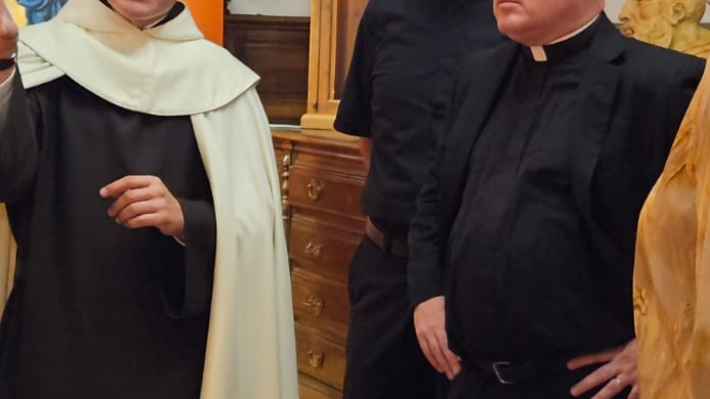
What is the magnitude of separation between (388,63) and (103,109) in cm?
80

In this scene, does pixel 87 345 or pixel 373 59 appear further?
pixel 373 59

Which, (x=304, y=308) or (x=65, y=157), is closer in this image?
(x=65, y=157)

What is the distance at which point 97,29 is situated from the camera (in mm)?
2828

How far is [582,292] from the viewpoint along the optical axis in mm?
2381

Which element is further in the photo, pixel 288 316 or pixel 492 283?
pixel 288 316

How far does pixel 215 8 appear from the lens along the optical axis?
226 inches

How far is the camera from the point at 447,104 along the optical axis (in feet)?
10.1

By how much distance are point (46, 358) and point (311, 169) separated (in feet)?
7.98

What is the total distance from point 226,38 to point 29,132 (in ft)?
12.9

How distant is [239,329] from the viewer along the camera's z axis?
9.24ft

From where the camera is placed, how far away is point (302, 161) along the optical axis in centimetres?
511

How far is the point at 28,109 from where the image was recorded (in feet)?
8.44

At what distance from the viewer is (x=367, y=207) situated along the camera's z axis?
3211 mm

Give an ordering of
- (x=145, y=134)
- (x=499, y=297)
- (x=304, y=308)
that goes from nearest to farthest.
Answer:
(x=499, y=297)
(x=145, y=134)
(x=304, y=308)

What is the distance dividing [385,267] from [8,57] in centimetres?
109

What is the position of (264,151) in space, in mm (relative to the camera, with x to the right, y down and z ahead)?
(-209, -110, 2988)

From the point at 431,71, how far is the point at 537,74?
621 mm

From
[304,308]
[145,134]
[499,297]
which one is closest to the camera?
[499,297]

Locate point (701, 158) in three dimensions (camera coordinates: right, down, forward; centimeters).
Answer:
(31, -4, 116)

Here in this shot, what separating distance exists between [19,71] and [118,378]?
674 mm

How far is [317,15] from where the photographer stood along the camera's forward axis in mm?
5844

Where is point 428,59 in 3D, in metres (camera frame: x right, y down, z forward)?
(0.18, -0.35, 3.20)
